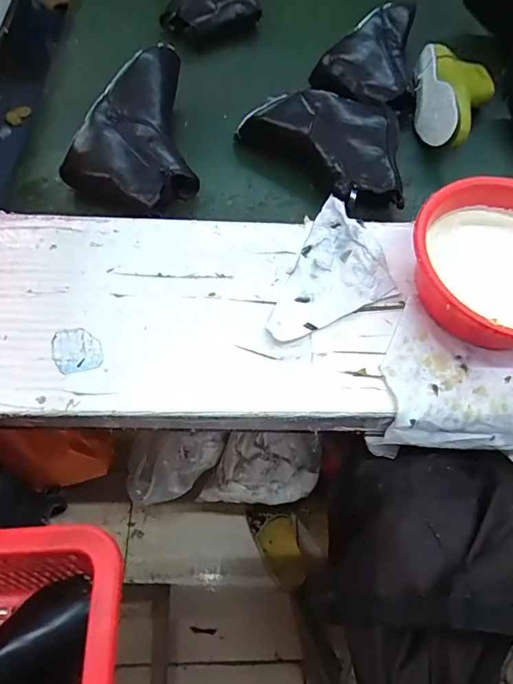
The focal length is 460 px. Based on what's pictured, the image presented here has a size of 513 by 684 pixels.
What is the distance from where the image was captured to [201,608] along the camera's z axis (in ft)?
3.308

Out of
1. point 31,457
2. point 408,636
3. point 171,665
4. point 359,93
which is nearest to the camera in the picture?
point 408,636

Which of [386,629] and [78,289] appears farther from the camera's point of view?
[78,289]

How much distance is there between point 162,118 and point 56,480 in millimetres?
641

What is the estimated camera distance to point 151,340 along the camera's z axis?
46.5 centimetres

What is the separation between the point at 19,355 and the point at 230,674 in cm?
87.8

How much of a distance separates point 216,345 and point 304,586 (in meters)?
0.793

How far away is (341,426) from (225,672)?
804 mm

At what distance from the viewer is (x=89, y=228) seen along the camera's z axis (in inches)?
20.30

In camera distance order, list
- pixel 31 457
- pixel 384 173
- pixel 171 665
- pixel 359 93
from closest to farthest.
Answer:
1. pixel 384 173
2. pixel 359 93
3. pixel 31 457
4. pixel 171 665

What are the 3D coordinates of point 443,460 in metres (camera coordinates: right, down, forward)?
(0.212, 0.134, 0.517)

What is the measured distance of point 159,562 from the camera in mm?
1045

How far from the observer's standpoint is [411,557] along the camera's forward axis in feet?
1.436

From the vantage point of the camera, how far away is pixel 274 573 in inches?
40.48

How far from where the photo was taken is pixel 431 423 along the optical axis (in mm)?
448

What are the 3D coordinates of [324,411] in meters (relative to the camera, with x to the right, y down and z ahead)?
(0.066, 0.067, 0.442)

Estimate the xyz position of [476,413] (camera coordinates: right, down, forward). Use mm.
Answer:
(215, 70, 447)

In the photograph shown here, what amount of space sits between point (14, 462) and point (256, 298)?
0.558 metres

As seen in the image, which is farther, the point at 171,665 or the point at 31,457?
the point at 171,665

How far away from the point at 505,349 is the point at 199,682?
3.052 ft

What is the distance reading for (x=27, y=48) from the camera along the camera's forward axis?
104.3cm

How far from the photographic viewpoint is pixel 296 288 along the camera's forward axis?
0.495m

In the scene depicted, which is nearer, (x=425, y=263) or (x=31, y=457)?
(x=425, y=263)
